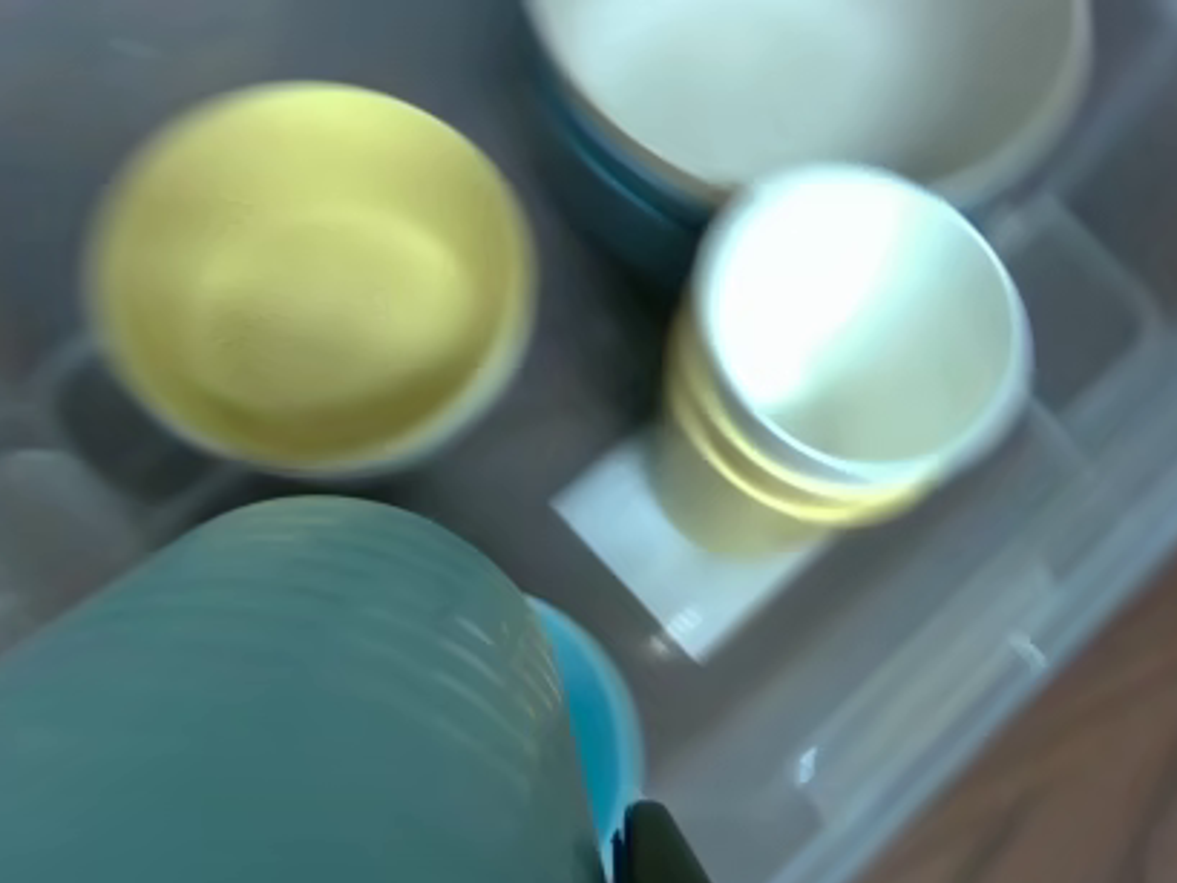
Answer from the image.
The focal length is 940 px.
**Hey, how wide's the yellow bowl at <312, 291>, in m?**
0.124 meters

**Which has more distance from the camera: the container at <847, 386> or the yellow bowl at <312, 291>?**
the yellow bowl

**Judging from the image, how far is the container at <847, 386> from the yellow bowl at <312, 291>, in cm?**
18.1 centimeters

